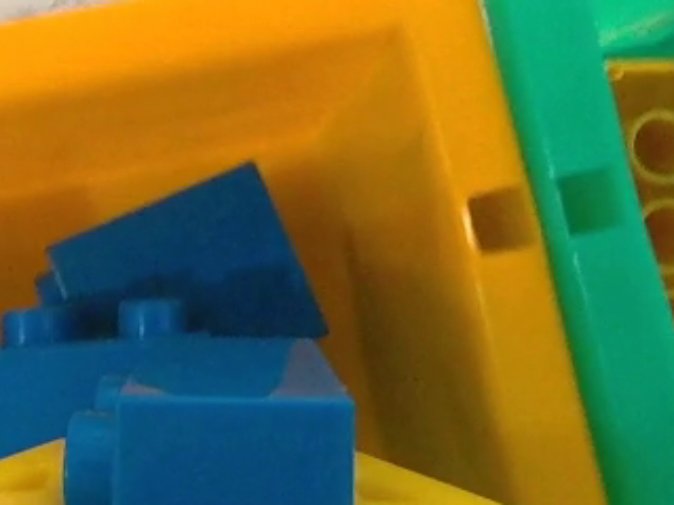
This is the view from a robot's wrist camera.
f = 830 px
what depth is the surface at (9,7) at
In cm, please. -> 16.5 centimetres.
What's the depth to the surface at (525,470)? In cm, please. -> 10.0 centimetres.
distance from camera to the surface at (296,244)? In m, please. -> 0.170 metres.
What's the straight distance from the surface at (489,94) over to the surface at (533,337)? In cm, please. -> 2.8 centimetres.
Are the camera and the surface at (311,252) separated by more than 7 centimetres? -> Yes.
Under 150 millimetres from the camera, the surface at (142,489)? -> Yes.
